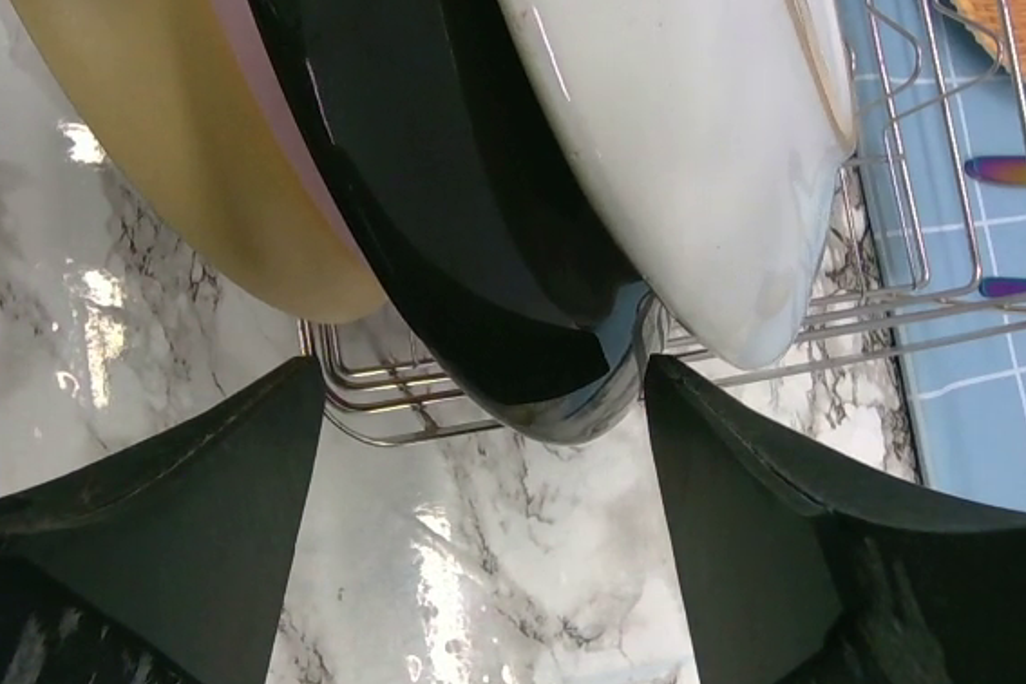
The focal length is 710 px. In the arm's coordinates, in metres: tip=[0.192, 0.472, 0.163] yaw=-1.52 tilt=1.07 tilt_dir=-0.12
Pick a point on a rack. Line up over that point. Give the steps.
Rack: at (389, 393)
Going straight down, the gripper lands at: (480, 372)
Gap right in the picture: about 0.001 m
Gap up in the picture: about -0.002 m
Picture right, in the arm's axes = (cos(yaw), sin(yaw)) = (cos(-1.52), sin(-1.52)) = (0.051, -0.999)
Picture up, in the arm's axes = (-sin(yaw), cos(yaw)) = (0.999, 0.051)
Move = gap right * picture right + gap up * picture up = 0.001 * (0.051, -0.999) + (-0.002) * (0.999, 0.051) = (-0.002, -0.001) m
New position = tip + move = (0.192, 0.472) + (-0.002, -0.001) = (0.190, 0.471) m
Distance to move = sqrt((-0.002)^2 + (-0.001)^2) = 0.002 m
Lined up to begin with (within 0.02 m)? 0.002 < 0.02, so yes
